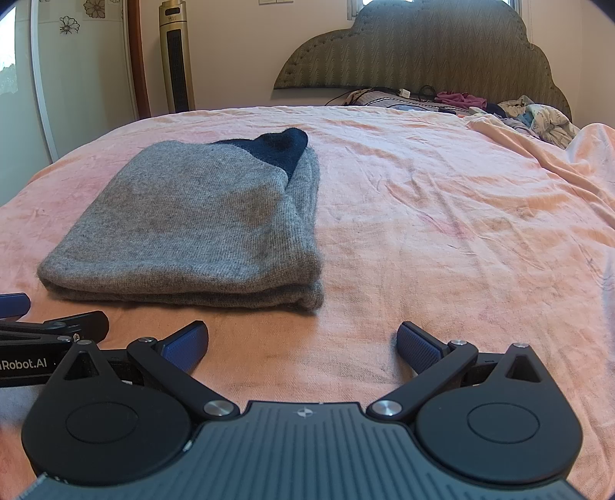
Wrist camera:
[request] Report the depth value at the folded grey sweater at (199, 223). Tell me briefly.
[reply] The folded grey sweater at (199, 223) appears at a camera distance of 19.1cm.
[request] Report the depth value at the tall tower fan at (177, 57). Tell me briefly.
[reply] The tall tower fan at (177, 57) appears at a camera distance of 95.5cm.
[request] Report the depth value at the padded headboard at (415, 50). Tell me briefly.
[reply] The padded headboard at (415, 50) appears at a camera distance of 109.2cm.
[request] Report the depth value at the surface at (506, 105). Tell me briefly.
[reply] The surface at (506, 105) appears at a camera distance of 113.7cm.
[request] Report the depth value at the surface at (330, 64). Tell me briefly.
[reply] The surface at (330, 64) appears at a camera distance of 117.2cm.
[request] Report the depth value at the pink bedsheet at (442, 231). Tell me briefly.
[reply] The pink bedsheet at (442, 231) appears at a camera distance of 21.4cm.
